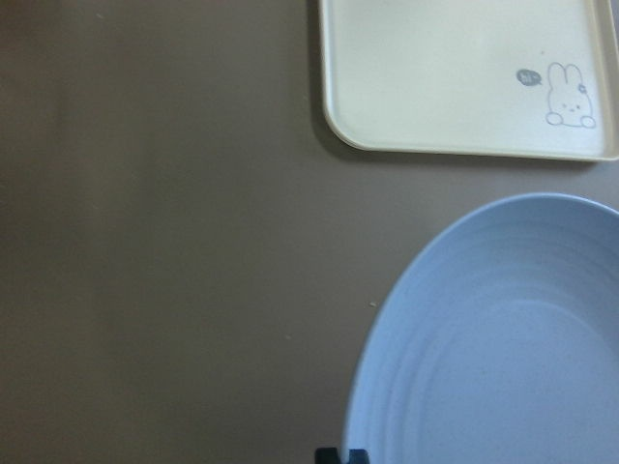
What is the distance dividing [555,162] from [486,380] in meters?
0.278

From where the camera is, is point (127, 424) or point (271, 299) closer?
point (127, 424)

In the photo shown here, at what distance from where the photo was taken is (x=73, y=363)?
0.850 feet

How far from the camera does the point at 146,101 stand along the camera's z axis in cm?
29.5

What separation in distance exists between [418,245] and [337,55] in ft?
0.516

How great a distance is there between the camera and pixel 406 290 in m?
0.183

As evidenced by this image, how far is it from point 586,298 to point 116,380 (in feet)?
0.842

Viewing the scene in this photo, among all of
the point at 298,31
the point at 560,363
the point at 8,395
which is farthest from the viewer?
the point at 298,31

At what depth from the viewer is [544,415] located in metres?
0.199

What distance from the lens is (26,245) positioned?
10.27 inches

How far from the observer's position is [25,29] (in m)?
0.278

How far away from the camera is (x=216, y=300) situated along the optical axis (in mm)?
289

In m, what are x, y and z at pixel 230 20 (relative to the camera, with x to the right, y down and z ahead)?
(-0.057, -0.153, 0.322)

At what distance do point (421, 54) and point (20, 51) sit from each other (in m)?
0.287

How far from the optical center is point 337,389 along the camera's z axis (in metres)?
0.305

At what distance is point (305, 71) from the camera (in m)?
0.334

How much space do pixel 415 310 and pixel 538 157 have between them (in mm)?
266

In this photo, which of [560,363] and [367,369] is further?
[560,363]

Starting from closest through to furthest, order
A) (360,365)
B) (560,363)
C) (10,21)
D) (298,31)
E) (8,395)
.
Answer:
1. (360,365)
2. (560,363)
3. (8,395)
4. (10,21)
5. (298,31)

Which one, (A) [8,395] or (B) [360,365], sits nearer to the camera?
(B) [360,365]

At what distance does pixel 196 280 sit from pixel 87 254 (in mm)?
66

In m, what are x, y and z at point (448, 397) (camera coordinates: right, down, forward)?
(0.058, 0.069, 0.189)

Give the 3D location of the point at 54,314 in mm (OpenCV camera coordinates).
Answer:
(-148, 46, 260)
